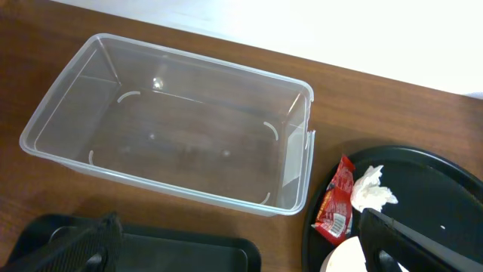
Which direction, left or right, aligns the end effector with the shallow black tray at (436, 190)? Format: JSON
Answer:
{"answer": "right"}
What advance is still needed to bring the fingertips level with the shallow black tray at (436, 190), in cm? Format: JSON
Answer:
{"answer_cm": 25.2}
